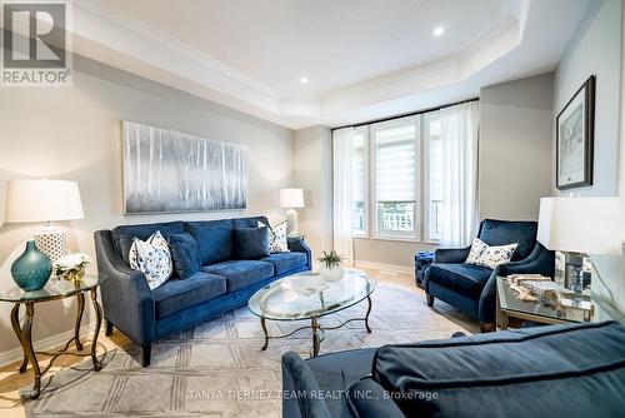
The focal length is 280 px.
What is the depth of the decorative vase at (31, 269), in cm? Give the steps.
Endpoints: (43, 252), (19, 288)
True size ≈ 28.7 cm
Size in the image = sqrt((43 - 19)^2 + (288 - 252)^2) = 43 px
Depth = focal length * true size / size in the image = 280 * 28.7 / 43 = 186.9 cm
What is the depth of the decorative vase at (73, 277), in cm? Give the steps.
Endpoints: (62, 276), (84, 276)
True size ≈ 16.4 cm
Size in the image = 84 - 62 = 22 px
Depth = focal length * true size / size in the image = 280 * 16.4 / 22 = 208.7 cm
